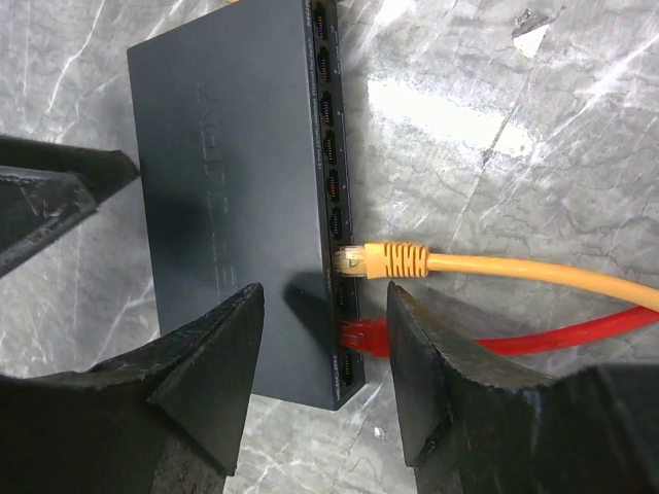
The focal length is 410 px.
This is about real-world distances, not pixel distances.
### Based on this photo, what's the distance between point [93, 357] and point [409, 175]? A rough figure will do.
10 inches

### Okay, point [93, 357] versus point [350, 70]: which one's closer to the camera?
Point [350, 70]

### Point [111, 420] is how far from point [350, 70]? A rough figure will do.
6 inches

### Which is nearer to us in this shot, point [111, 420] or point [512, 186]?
Point [111, 420]

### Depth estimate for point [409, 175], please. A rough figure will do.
6 inches

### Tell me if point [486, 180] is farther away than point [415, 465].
Yes

